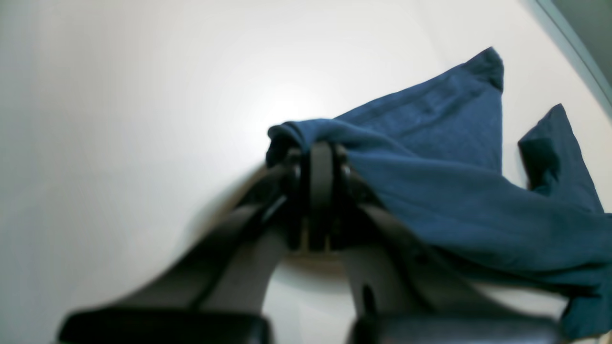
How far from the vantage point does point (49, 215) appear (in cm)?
15.3

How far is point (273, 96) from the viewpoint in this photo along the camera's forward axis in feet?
0.73

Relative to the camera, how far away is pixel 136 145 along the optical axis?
17.8 centimetres

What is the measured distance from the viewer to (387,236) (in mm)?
69

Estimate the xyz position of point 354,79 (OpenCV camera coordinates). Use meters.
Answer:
(0.043, -0.095, 0.258)

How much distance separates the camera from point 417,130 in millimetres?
236

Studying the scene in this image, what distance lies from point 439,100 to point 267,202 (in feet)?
0.78

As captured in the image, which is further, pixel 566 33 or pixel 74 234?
pixel 566 33

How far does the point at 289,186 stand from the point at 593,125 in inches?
22.37

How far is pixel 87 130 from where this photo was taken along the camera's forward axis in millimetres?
169

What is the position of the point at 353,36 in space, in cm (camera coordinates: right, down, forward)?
(4.4, -14.5, 27.1)

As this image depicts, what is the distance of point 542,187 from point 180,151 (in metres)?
0.38

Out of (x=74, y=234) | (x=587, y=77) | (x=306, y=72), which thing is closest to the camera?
(x=74, y=234)

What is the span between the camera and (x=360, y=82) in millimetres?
260

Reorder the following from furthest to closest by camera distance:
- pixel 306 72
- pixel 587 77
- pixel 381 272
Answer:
pixel 587 77
pixel 306 72
pixel 381 272

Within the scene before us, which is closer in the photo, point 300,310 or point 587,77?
point 300,310

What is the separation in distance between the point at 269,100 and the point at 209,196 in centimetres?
9.4

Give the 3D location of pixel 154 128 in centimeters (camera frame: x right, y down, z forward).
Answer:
(-11.2, -3.3, 18.4)

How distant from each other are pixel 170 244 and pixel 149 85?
0.12m

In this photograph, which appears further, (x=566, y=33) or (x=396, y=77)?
(x=566, y=33)

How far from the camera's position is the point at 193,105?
0.20 m

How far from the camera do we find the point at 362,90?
0.26 meters

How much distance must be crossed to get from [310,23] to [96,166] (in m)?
0.22
